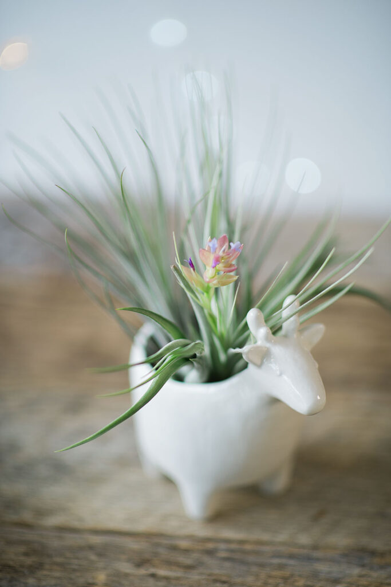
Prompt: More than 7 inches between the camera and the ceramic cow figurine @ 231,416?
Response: Yes.

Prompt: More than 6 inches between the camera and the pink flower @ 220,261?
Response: Yes.

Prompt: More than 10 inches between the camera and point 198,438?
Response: Yes.

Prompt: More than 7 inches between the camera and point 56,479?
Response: Yes.

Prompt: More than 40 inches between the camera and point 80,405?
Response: No.

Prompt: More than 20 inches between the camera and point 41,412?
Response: No.

